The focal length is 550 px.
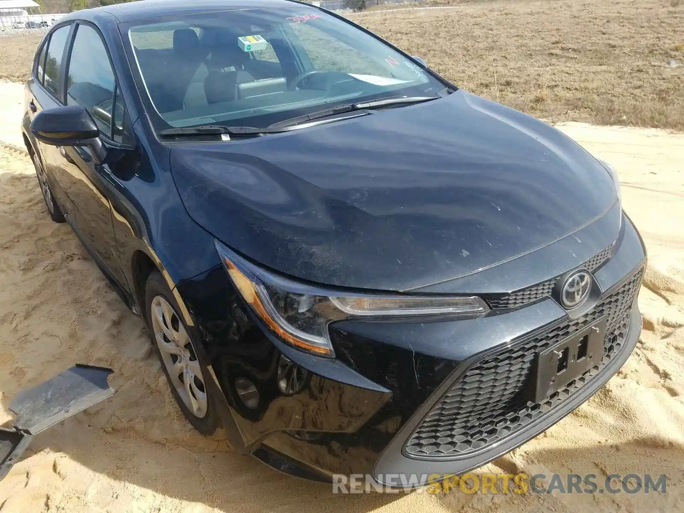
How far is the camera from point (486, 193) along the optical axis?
1.82 m

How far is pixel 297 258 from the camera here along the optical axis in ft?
5.22

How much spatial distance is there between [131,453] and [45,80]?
9.38ft

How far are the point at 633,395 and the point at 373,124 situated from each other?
157 cm

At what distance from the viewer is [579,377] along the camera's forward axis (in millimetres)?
1862

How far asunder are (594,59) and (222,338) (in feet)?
37.3

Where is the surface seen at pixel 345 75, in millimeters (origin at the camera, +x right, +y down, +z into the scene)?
(16, -926, 2809)

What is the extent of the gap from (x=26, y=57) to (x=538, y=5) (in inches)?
828

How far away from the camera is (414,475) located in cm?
160

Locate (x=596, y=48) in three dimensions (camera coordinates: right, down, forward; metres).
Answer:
(5.40, -4.41, 11.64)

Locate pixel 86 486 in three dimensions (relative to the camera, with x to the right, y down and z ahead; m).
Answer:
(-0.96, 0.87, 2.07)

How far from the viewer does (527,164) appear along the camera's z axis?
2.03m

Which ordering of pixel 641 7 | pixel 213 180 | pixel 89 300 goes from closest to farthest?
1. pixel 213 180
2. pixel 89 300
3. pixel 641 7

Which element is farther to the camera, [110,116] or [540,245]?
[110,116]

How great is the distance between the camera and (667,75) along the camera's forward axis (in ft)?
28.0

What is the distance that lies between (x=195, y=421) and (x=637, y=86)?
821cm

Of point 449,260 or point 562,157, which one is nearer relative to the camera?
point 449,260

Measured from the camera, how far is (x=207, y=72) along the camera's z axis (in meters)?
2.54

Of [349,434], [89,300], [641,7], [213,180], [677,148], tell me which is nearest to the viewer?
[349,434]

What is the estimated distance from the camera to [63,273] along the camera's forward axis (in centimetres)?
373

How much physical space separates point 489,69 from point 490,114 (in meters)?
8.77

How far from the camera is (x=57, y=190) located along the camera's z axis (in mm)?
3697

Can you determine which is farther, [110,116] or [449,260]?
[110,116]
